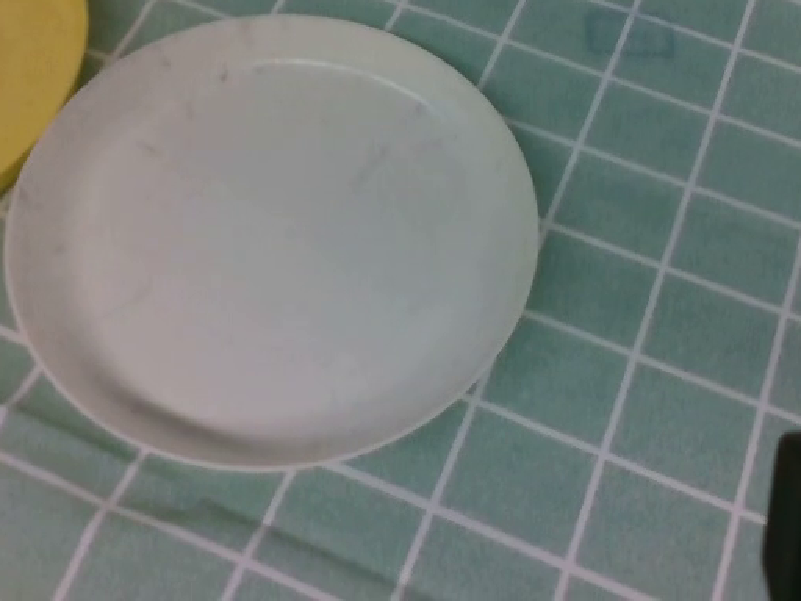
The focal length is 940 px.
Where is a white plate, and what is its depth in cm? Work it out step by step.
Location: (271, 241)
Edges: (7, 241), (535, 241)
Span in the image = 535 - 7 = 528 px
Actual span ~ 19.0 cm
Depth = focal length * actual span / span in the image = 940 * 19.0 / 528 = 33.8 cm
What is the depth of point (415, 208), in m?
0.375
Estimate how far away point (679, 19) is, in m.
0.438
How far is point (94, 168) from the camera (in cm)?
36.5
